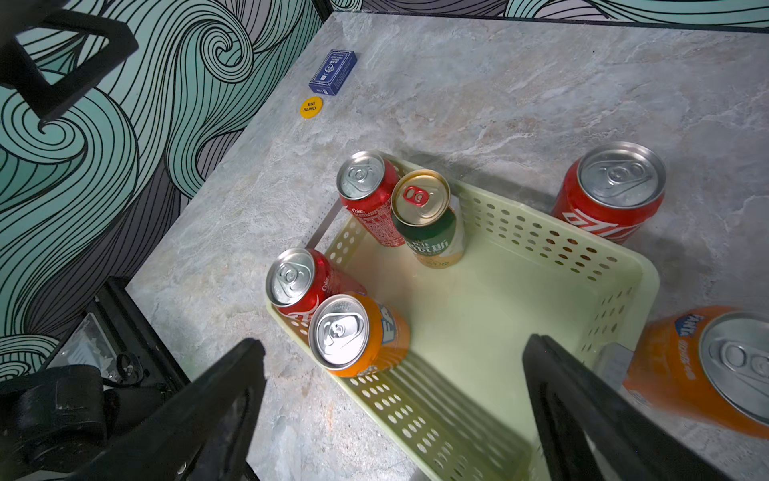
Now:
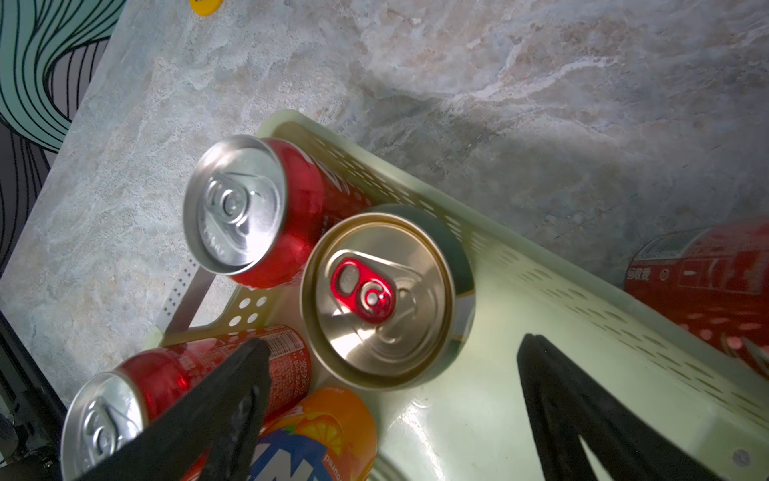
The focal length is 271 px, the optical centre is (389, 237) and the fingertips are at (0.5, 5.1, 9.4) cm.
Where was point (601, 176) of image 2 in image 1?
[530, 186]
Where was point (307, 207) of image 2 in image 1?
[389, 180]
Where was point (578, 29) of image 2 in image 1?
[513, 122]
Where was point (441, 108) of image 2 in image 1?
[445, 159]
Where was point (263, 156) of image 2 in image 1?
[376, 160]
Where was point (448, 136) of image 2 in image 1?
[449, 172]
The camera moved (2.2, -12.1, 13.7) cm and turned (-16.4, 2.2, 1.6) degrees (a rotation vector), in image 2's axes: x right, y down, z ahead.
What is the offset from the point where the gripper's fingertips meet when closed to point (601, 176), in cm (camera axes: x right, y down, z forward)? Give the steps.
Same point in image 1: (530, 186)
Lens distortion: small
Corrected for the turn = (530, 186) rotated by (16.4, -2.2, -1.6) degrees = (528, 96)
Disparity in y = 96 - 176 = -80 px
Pixels from centre = 96 - 237 = -141 px
Depth = (focal length * move down - pixels from centre * move ahead) / disparity = (271 * (-12.1) - (-141) * 13.7) / (-80) = (-3279.1 - (-1931.7)) / (-80) = -1347.4 / (-80) = 16.8 cm
Right of the camera ~ 13.2 cm
Down from the camera ~ -3.5 cm
Offset = (right, down, depth) - fingertips = (13.2, -3.5, 16.8) - (0.5, 5.1, 9.4) = (12.7, -8.6, 7.4) cm
Between the fingers? no
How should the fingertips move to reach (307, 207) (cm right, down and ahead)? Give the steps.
Same point in image 1: (389, 180)
Lens distortion: small, but non-square pixels can throw off triangulation
Depth ~ 12.1 cm
Right of the camera = (x - centre x) * depth / focal length = (307 - 389) * 12.1 / 271 = -3.7 cm
Down from the camera = (y - centre y) * depth / focal length = (207 - 237) * 12.1 / 271 = -1.3 cm
Offset = (right, down, depth) - fingertips = (-3.7, -1.3, 12.1) - (0.5, 5.1, 9.4) = (-4.2, -6.4, 2.7) cm
Between the fingers? no
